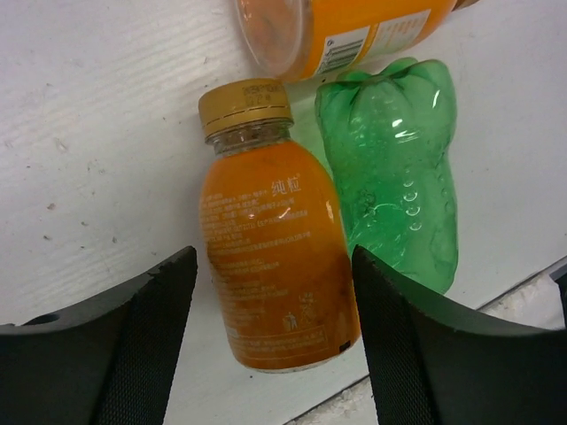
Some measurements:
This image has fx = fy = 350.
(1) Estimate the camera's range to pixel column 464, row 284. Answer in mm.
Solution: 242 mm
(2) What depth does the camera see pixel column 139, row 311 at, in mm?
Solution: 97 mm
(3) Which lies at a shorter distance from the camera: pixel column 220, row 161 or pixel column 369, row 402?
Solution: Pixel column 220, row 161
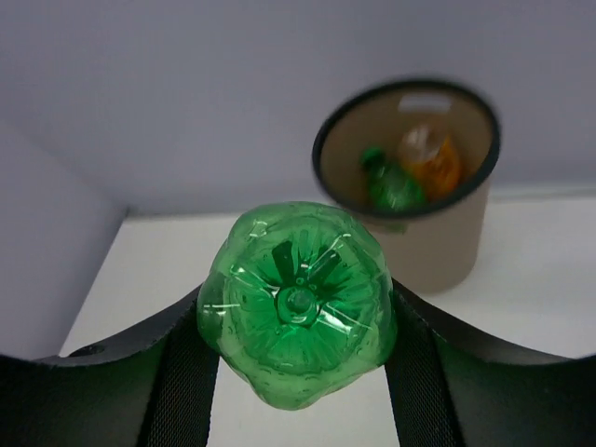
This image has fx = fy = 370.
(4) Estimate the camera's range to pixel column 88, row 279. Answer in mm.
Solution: 843 mm
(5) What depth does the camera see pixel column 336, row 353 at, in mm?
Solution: 98 mm
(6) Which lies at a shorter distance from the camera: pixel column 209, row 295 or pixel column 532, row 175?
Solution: Pixel column 209, row 295
